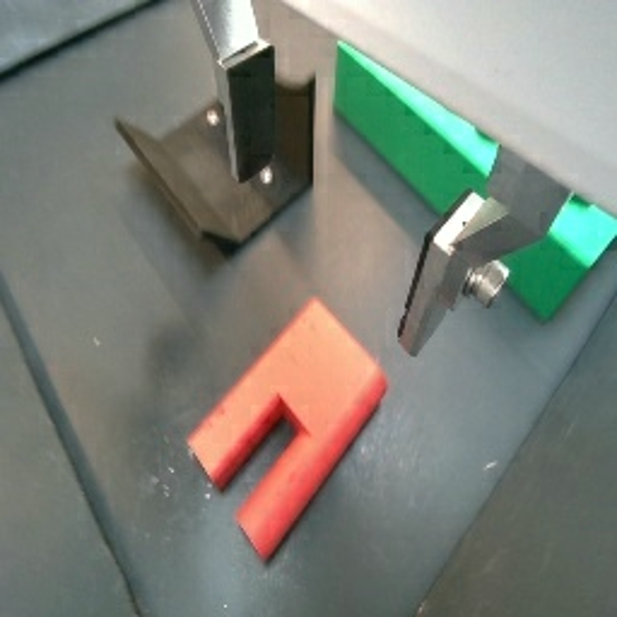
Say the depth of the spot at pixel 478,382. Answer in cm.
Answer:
~24.4 centimetres.
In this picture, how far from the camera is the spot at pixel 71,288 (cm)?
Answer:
~27.4 centimetres.
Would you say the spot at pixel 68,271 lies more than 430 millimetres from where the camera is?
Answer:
No.
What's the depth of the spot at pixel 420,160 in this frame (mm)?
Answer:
~293 millimetres.
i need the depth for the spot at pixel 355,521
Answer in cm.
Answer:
~21.0 centimetres.
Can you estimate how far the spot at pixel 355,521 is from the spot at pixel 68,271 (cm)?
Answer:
~24.3 centimetres.
